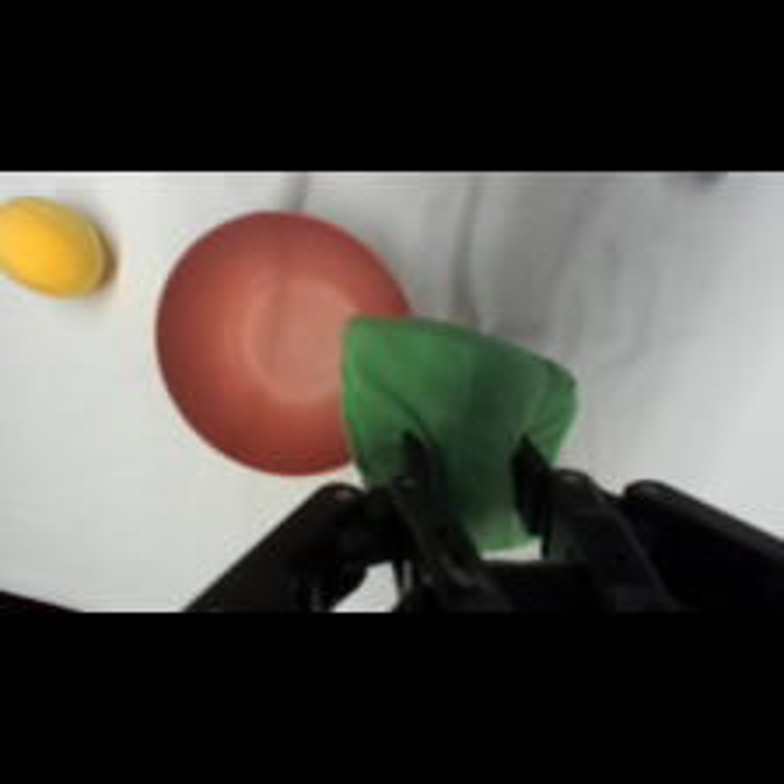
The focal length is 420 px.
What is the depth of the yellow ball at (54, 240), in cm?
28.6
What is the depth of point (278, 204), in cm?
31.5
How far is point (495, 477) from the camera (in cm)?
14.6
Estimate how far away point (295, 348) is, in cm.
33.5
